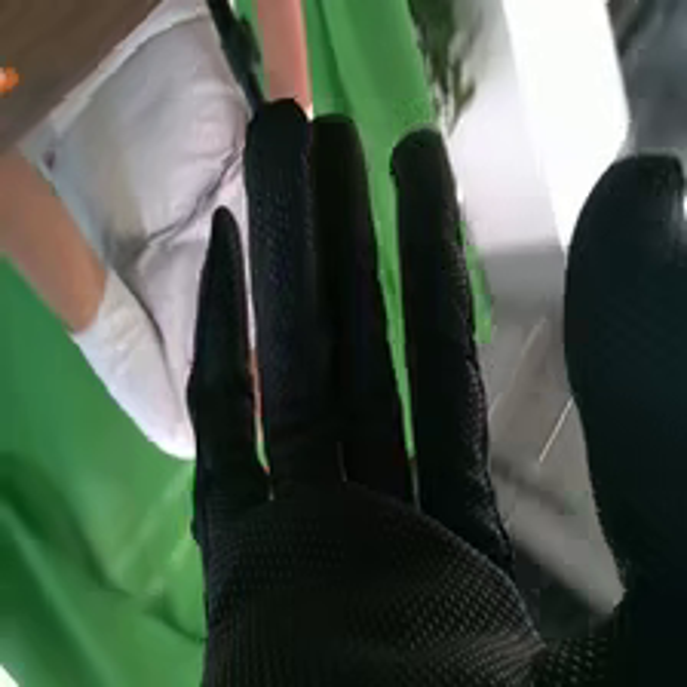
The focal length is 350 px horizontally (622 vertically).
Prompt: Is the surface at [161, 317] nearer to the camera than the surface at [99, 614], or the other way round?
Response: That would be the surface at [161, 317].

Prompt: The surface at [182, 305] is it farther from camera than the surface at [65, 553]?
Response: no

Prompt: Along the viewing direction, how far away is the surface at [139, 292]?
Response: The surface at [139, 292] sits about 0.703m away.

Prompt: Using depth, how far is the surface at [65, 553] from the surface at [81, 504]?
Response: Around 0.087m, point to point.

Prompt: Camera distance of the surface at [81, 504]?
Response: Maybe 1.030m.

Prompt: depth from camera for the surface at [197, 571]
Response: Estimated at 1.182m.

Prompt: How far is the surface at [182, 305] to the surface at [161, 317]?
Response: Approximately 0.044m.

Prompt: Tell me the distance between the surface at [139, 292] and the surface at [197, 571].
Response: approx 0.699m

